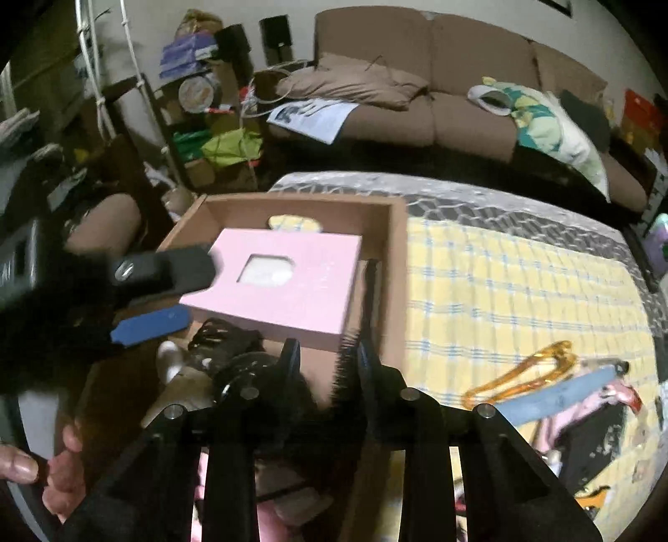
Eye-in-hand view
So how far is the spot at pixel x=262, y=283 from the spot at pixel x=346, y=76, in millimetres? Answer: approx. 909 mm
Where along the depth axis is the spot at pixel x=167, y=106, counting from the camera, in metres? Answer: approx. 1.067 m
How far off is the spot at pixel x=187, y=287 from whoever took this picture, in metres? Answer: approx. 0.083 m
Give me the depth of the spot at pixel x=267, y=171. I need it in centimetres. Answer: approx. 109.4 cm
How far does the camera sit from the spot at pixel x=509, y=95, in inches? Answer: approx. 25.5 in
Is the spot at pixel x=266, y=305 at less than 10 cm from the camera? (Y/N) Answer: N
